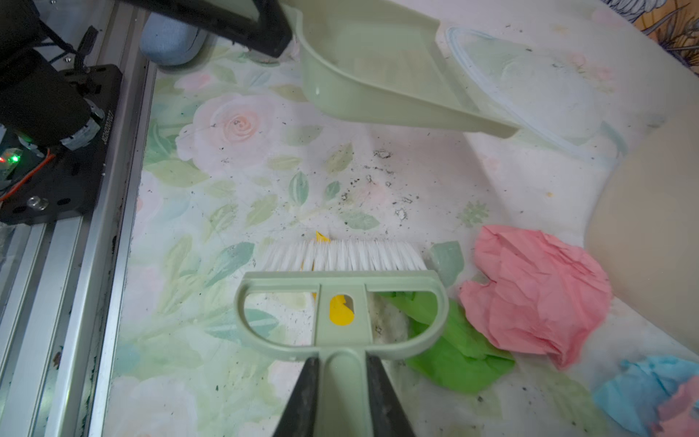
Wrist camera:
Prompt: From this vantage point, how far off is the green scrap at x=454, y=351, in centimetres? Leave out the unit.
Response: 17.5

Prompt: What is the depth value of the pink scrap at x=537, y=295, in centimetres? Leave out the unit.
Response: 17.8

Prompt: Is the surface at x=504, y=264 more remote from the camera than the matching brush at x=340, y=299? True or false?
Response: true

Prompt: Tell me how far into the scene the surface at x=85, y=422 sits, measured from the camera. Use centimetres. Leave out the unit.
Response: 16.2

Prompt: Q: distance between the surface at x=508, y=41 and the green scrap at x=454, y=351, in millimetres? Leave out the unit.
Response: 414

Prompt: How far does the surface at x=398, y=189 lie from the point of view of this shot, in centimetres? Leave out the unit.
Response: 24.1

